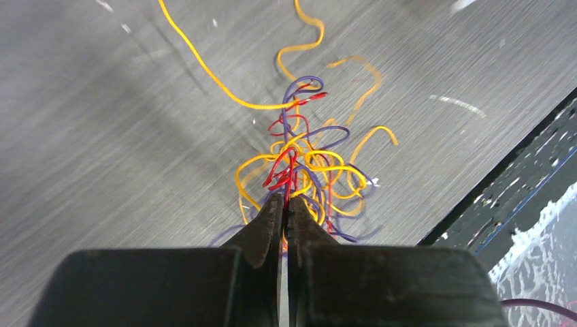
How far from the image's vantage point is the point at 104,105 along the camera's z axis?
19.2 centimetres

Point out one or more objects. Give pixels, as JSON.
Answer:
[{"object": "cables", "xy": [299, 163]}]

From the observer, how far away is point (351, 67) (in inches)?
9.54

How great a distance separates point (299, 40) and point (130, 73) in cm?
12.1

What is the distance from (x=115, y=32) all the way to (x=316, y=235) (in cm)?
18.4

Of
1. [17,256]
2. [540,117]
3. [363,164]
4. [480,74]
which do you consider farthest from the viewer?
[540,117]

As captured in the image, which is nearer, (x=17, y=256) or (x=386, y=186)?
(x=17, y=256)

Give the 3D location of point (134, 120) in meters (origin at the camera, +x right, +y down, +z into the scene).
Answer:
(-0.105, -0.030, 0.200)

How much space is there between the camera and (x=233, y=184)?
234mm

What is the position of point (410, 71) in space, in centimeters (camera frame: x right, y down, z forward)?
(11.0, -8.4, 26.2)

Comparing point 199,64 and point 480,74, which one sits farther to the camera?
point 480,74

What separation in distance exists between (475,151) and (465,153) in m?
0.01

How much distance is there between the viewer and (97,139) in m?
0.20

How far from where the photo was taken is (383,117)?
0.27 metres

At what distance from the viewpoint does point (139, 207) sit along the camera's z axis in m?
0.21

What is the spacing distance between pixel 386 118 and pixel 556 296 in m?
0.42

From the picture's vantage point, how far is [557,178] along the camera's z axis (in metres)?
0.37

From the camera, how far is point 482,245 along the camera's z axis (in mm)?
351
